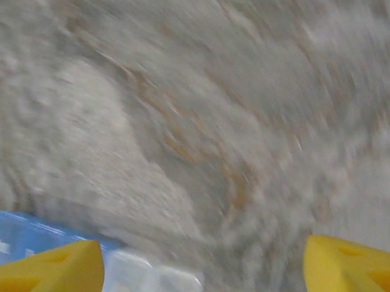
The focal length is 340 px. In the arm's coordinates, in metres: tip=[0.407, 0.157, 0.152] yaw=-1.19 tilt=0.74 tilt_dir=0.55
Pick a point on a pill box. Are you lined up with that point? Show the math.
Pill box: at (17, 234)
Where the gripper would land if lowered vertically: (233, 238)
Offset right in the picture ≈ -0.135 m
Offset up in the picture ≈ 0.004 m
Picture right, in the arm's axes = (cos(yaw), sin(yaw)) = (cos(-1.19), sin(-1.19)) = (0.372, -0.928)
Picture up, in the arm's axes = (-sin(yaw), cos(yaw)) = (0.928, 0.372)
Move = offset right · picture right + offset up · picture up = -0.135 · (0.372, -0.928) + 0.004 · (0.928, 0.372) = (-0.047, 0.127) m
New position = tip + move = (0.407, 0.157) + (-0.047, 0.127) = (0.360, 0.284) m
Length of the move = √((-0.047)² + 0.127²) = 0.135 m
Lined up (within 0.02 m)? 0.135 ≥ 0.02, so no
